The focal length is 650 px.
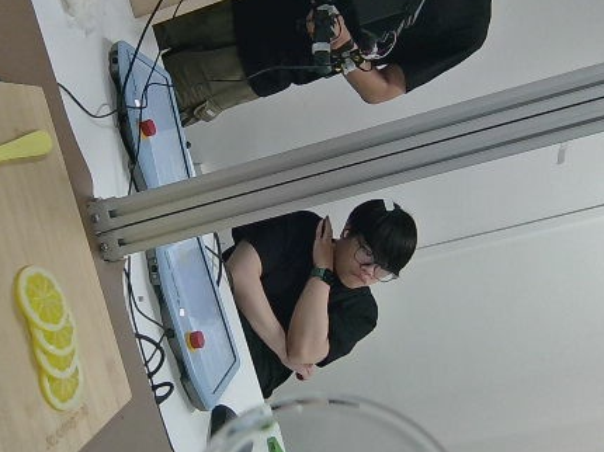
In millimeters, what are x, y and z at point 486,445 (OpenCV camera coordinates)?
(740, 883, 2717)

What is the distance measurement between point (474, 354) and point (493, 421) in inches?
11.34

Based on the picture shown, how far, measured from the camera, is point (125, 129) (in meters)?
1.061

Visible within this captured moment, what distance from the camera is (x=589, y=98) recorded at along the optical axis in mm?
596

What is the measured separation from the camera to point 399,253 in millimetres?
1739

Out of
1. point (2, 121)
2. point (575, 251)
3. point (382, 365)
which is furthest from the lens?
point (382, 365)

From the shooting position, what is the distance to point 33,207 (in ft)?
1.855

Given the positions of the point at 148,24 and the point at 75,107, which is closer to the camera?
the point at 75,107

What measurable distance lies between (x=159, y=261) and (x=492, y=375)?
1.971m

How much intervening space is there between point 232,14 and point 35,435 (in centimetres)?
127.7

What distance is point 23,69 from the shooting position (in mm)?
633

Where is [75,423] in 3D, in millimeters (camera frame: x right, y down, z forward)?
(-194, 169, 554)

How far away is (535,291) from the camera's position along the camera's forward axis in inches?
101.36

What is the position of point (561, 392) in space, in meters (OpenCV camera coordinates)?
(1.005, 0.646, 2.635)

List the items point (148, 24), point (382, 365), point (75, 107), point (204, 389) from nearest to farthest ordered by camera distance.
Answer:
point (75, 107)
point (204, 389)
point (148, 24)
point (382, 365)

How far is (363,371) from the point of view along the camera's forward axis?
8.987 feet

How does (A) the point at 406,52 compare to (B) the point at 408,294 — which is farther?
(B) the point at 408,294

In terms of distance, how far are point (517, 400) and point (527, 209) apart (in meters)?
0.768

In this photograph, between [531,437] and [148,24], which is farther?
[531,437]

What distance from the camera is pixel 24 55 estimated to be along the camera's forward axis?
2.107 ft

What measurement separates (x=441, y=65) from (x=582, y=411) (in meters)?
1.658

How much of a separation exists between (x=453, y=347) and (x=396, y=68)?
4.471 feet

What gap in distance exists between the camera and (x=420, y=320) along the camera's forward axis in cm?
266.2
